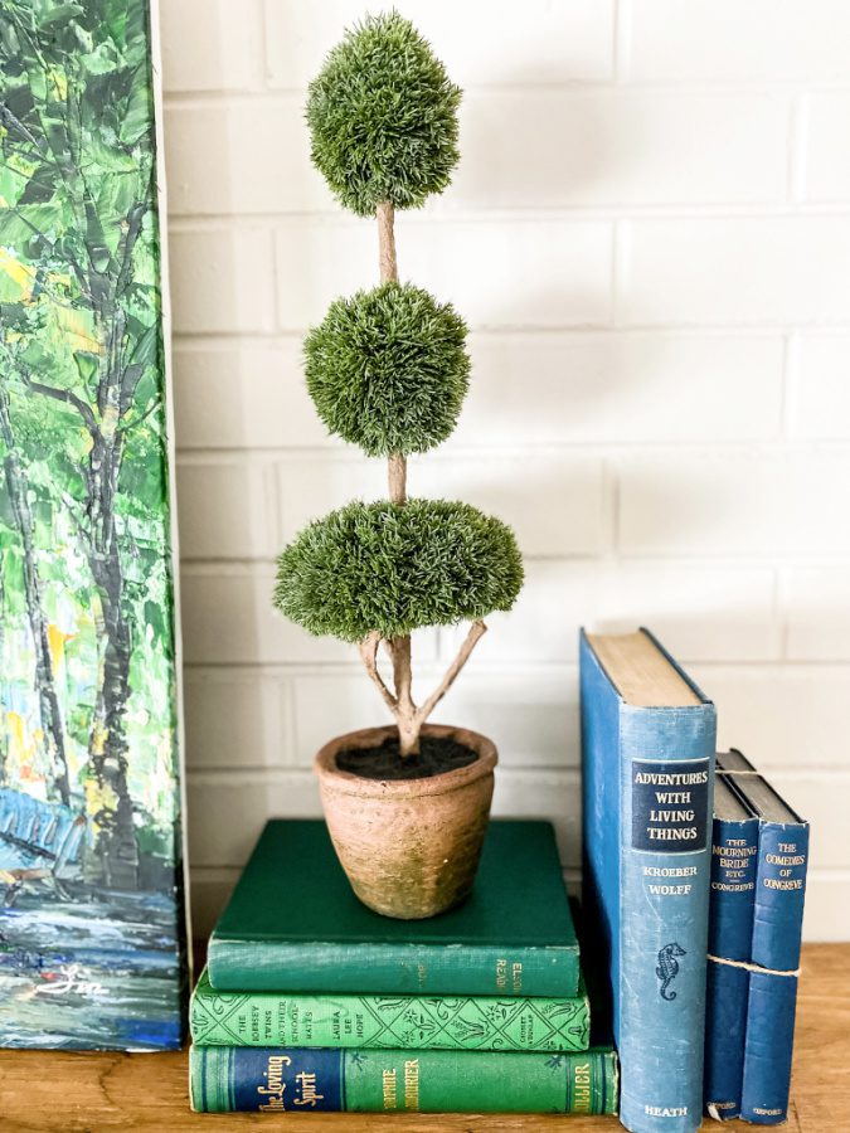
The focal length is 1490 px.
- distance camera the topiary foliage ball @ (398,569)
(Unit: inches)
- 27.9 inches
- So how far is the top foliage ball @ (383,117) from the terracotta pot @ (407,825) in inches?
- 13.4 inches
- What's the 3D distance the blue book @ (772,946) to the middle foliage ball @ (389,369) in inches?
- 13.0 inches
